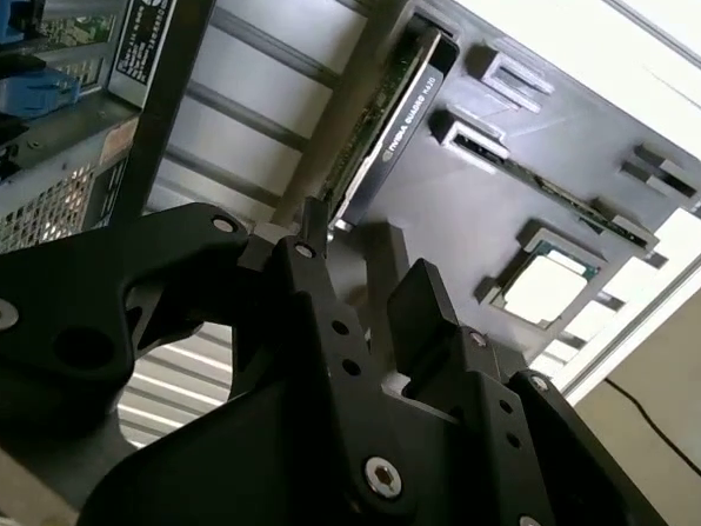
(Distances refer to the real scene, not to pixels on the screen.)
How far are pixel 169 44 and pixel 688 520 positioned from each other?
2562 mm

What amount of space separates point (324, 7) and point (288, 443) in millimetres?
226

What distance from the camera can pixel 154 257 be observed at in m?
0.087

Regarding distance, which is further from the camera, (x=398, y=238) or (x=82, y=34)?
(x=398, y=238)

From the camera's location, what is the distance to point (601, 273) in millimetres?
293

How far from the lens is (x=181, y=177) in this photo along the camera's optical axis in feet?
0.905

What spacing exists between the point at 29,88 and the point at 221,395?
0.289m

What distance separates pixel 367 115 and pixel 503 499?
17.9cm

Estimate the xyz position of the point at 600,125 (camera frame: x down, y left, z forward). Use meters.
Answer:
(-0.077, -0.139, 0.259)

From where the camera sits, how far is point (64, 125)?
0.593ft

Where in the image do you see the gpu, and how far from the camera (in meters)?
[387,110], 0.183 meters

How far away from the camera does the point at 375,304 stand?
23.5 cm

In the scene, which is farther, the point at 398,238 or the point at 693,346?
the point at 693,346

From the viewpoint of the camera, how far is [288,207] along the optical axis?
28.1cm

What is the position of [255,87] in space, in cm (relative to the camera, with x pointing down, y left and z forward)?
(-9.5, 5.1, 25.2)

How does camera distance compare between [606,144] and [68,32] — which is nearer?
[68,32]

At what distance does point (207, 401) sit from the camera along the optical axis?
0.368m

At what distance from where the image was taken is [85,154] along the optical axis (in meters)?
0.191
